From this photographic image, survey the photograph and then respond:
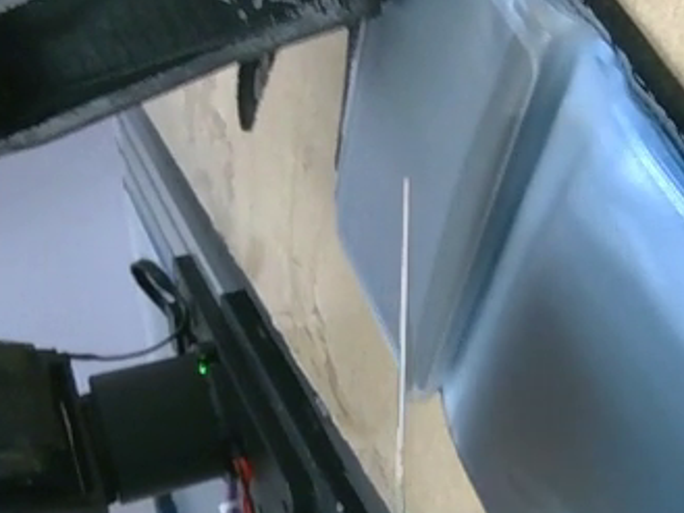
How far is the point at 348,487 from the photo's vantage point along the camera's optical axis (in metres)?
0.329

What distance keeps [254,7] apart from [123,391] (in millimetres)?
275

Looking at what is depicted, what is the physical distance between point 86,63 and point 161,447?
260 mm

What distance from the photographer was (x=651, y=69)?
12.0 cm

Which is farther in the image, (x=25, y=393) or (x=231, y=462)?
(x=231, y=462)

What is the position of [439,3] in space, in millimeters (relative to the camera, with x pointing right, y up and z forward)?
(17, 43, 158)

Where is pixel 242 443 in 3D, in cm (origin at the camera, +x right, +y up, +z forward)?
(-4.5, -8.5, 40.7)

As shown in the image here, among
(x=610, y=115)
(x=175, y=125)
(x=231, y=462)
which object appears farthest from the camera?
(x=175, y=125)

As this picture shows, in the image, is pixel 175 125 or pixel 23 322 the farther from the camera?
pixel 23 322

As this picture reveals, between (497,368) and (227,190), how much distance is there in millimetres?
249

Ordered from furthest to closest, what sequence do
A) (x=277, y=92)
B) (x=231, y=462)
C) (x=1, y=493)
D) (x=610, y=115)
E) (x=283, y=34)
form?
(x=231, y=462) → (x=1, y=493) → (x=277, y=92) → (x=283, y=34) → (x=610, y=115)

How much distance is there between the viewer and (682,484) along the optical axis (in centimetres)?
12.1

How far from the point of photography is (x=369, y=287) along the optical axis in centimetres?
21.0

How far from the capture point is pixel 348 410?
29.8cm

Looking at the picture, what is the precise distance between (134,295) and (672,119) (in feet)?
2.174

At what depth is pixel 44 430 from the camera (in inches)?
14.92

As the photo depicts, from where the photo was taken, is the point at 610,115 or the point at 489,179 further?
the point at 489,179

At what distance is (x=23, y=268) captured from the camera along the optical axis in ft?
2.275

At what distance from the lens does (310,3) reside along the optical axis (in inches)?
6.79

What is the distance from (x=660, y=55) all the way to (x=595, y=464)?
6.4 cm

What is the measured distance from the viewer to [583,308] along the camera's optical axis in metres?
0.138

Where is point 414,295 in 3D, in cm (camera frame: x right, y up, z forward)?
(1.5, -0.8, 18.5)

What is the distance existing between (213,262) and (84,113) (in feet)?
0.913
